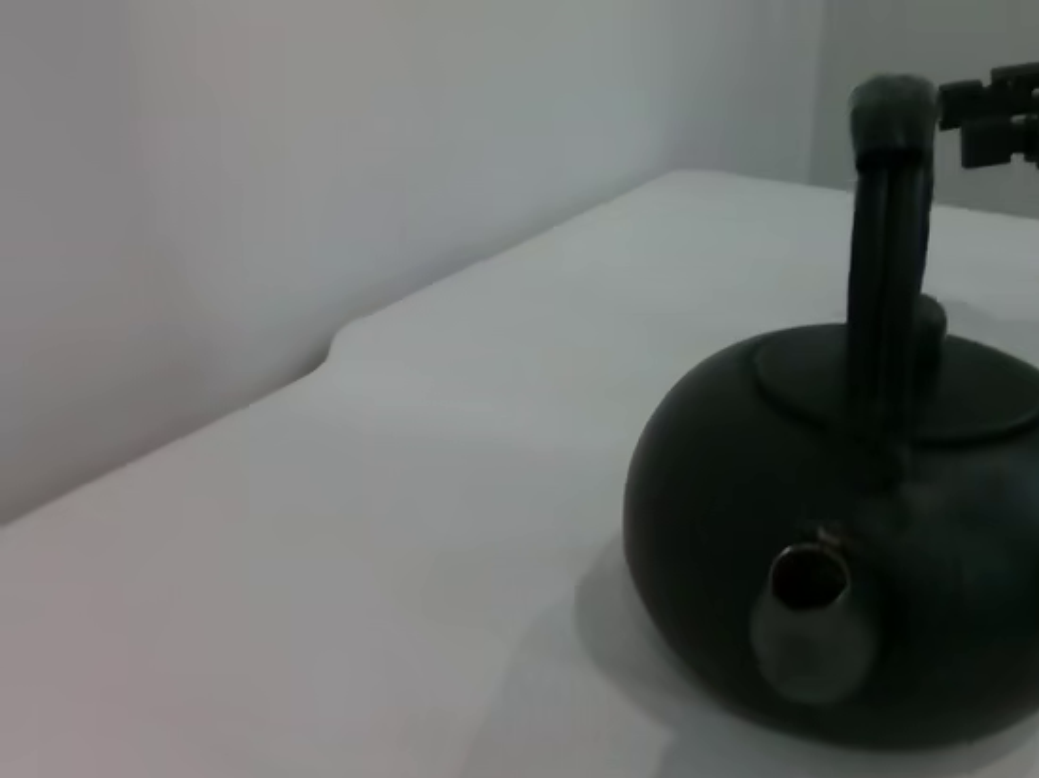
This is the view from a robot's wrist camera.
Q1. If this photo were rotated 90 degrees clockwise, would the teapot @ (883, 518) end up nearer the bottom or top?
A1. bottom

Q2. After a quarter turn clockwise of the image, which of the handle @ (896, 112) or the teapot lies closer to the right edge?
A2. the handle

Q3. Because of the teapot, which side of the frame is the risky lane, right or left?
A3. right

